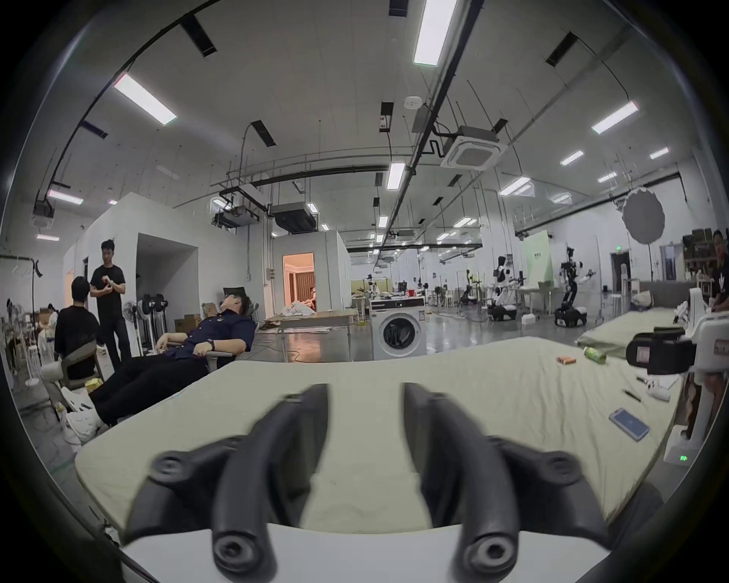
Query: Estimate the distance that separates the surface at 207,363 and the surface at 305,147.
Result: 21.2 ft
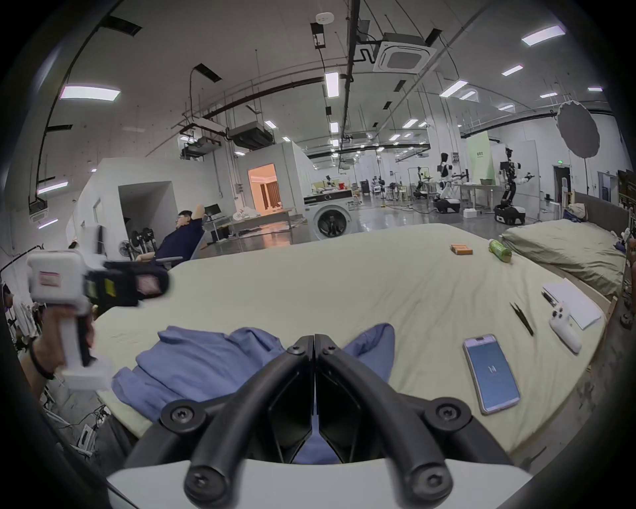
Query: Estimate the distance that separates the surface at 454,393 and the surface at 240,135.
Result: 22.5 ft
